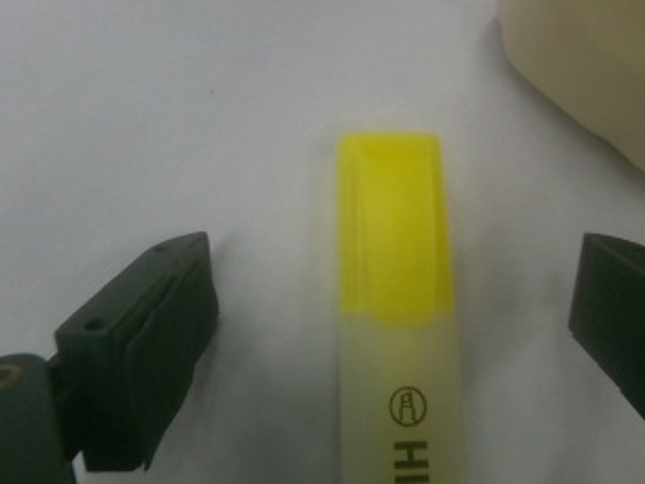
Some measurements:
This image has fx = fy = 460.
real length of the yellow cap at pixel 393,234 = 4 centimetres
breadth of the yellow cap at pixel 393,234 = 2 centimetres
est. distance the yellow highlighter at pixel 399,381 to the yellow cap at pixel 393,234 = 3 centimetres
